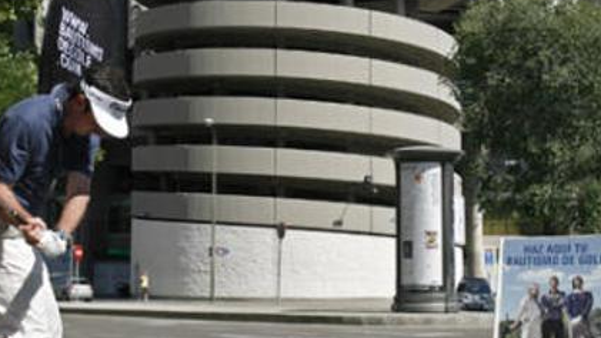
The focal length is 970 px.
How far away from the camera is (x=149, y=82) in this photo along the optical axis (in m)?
52.6

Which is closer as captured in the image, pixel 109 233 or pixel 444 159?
pixel 444 159

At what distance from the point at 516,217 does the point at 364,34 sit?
1822 cm

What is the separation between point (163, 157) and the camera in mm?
51022

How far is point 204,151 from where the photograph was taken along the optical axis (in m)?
49.6

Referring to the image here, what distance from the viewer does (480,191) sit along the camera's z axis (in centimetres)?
3464

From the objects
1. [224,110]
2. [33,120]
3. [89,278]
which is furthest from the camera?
[89,278]

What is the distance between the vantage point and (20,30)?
66759 mm

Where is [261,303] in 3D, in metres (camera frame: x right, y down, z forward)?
(-1.82, 6.29, 45.76)

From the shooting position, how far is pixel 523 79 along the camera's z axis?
108ft

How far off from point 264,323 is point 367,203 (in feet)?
87.4

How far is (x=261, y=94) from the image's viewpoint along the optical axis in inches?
2038

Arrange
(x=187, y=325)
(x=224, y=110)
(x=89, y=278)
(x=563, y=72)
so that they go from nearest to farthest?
(x=187, y=325), (x=563, y=72), (x=224, y=110), (x=89, y=278)

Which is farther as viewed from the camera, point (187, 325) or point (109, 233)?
point (109, 233)

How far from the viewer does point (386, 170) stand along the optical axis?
169 feet

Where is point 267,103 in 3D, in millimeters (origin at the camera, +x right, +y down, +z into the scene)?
(-1685, -3357, 49601)

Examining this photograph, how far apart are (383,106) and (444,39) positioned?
5.55 meters

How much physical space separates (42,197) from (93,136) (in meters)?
0.49

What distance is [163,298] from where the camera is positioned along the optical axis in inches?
1974

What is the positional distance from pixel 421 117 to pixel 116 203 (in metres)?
24.4

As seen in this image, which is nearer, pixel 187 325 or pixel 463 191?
pixel 187 325

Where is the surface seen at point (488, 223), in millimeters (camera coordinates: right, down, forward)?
(12171, 3500, 63421)

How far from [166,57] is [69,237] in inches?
1853
